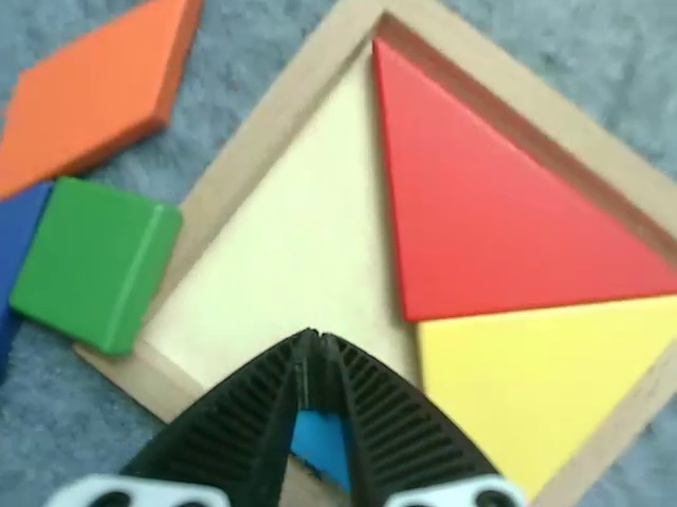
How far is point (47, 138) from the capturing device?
0.11 metres

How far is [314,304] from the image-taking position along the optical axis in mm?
119

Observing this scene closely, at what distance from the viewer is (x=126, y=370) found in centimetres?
11.5

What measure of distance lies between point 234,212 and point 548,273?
0.08 meters

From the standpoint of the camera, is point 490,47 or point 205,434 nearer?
point 205,434

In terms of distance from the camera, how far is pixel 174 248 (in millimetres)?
112

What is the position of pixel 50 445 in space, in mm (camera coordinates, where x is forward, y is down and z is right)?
(125, 50, -79)

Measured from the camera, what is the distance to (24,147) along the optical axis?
113 millimetres

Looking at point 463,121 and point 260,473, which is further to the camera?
point 463,121

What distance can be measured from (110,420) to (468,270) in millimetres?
99

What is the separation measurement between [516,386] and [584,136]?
2.36 inches

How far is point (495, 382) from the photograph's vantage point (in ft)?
0.37

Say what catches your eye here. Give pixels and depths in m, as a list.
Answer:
- yellow triangle [529,380]: 0.112 m
- red triangle [487,211]: 0.111 m

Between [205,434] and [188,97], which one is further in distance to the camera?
[188,97]

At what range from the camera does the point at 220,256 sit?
118mm

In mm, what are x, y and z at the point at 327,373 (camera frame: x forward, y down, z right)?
(112, 28, -5)

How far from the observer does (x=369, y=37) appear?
0.11 meters

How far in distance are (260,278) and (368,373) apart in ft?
0.12
